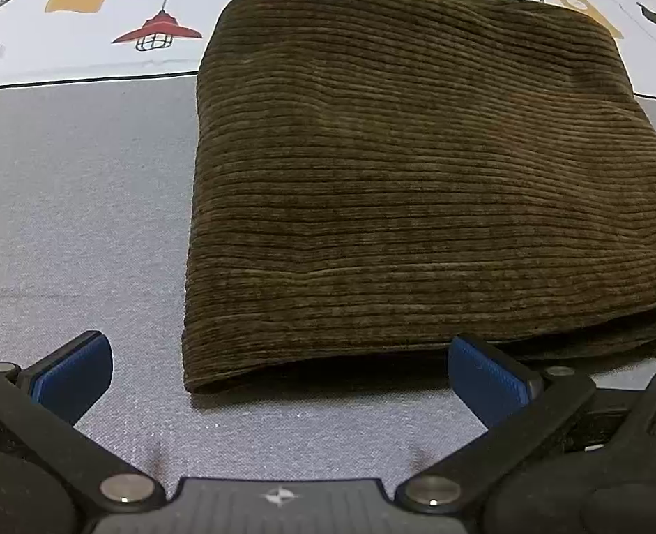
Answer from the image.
Operator: Could you estimate how far the spot at (147,442) is from the camera (centimetres)?
Robot: about 20.9 cm
Operator: depth from camera for the spot at (632,248)
Use centimetres.
Robot: about 25.5 cm
Operator: Please verify whether the lens is less than 50 cm from the spot at (126,369). Yes or no?
Robot: yes
Operator: What distance is there between the spot at (126,369) and the spot at (632,248) (centimetres)?
Robot: about 27.1 cm
Operator: What's the front-to-back distance from the spot at (332,246) to the spot at (566,31), relative to the camera (centimetres)?
Robot: about 10.3 cm
